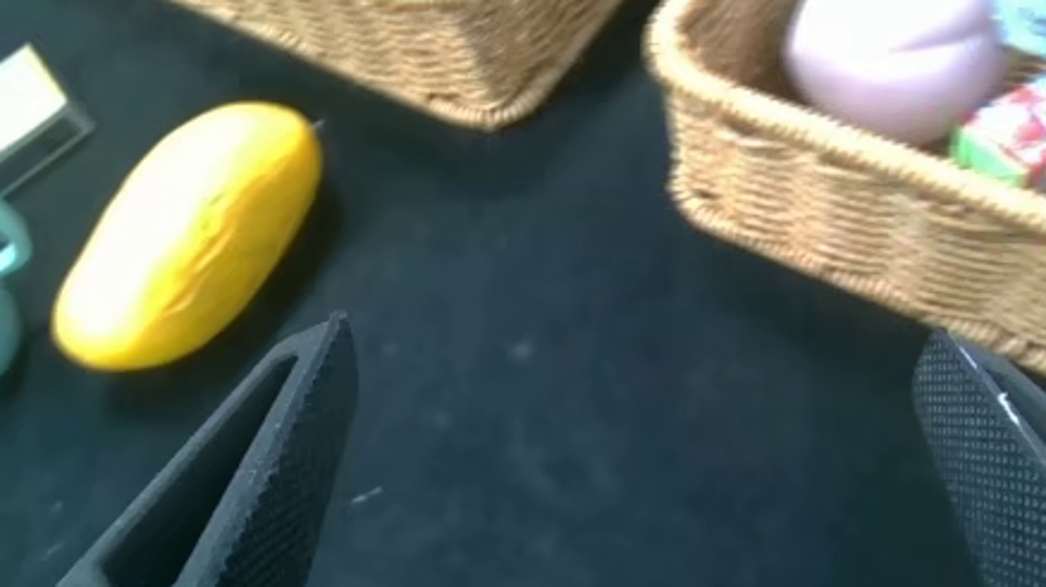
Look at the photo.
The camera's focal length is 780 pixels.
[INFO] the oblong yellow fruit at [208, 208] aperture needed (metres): 0.059
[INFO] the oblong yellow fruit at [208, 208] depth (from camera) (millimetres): 276
